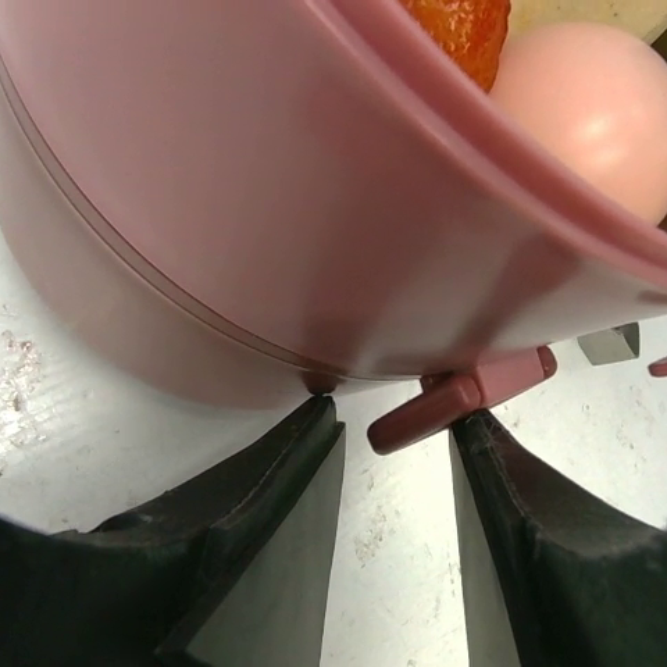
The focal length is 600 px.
[request] What distance is the round maroon steel-lined lunch-box tier at (x=295, y=228) from the camera at, in m? Tell me briefly.
[reply] About 0.083 m from the camera.
[request] How far is the round maroon steel-lined lunch-box tier at (x=295, y=228) displaced sideways from the gripper fingers, in m? Tell me briefly.
[reply] Roughly 0.011 m left for the round maroon steel-lined lunch-box tier at (x=295, y=228).
